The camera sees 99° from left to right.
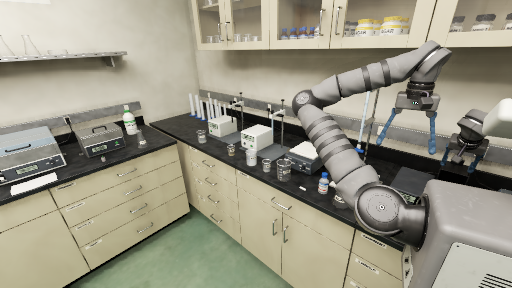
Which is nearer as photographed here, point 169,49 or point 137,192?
point 137,192

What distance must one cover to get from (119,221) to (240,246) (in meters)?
0.986

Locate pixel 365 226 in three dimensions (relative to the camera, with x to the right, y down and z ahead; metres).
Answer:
(0.250, 0.189, 0.500)

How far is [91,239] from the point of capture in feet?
5.154

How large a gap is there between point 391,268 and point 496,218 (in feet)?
2.204

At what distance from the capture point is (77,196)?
143.8cm

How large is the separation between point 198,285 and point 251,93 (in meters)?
1.629

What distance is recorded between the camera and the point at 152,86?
2.229m

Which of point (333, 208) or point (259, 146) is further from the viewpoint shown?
point (259, 146)

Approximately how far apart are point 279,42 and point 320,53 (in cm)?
35.3

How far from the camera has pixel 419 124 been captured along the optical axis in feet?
4.056

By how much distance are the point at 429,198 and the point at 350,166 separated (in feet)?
0.552

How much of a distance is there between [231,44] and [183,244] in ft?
5.624

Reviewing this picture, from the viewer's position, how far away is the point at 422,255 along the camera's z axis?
17.30 inches

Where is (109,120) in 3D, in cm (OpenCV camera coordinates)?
(-136.1, -21.8, 203.1)

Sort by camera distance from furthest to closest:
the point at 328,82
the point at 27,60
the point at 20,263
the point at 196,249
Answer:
the point at 196,249 → the point at 27,60 → the point at 20,263 → the point at 328,82

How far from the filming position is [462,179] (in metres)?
0.978

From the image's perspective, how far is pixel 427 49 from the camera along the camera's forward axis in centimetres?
55.3

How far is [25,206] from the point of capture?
1263mm

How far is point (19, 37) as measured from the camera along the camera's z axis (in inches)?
59.28

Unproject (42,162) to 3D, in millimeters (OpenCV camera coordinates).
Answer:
(-1353, 117, 1385)

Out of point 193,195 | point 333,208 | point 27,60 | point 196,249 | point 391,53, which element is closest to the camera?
point 333,208

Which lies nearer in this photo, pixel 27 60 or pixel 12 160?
pixel 12 160
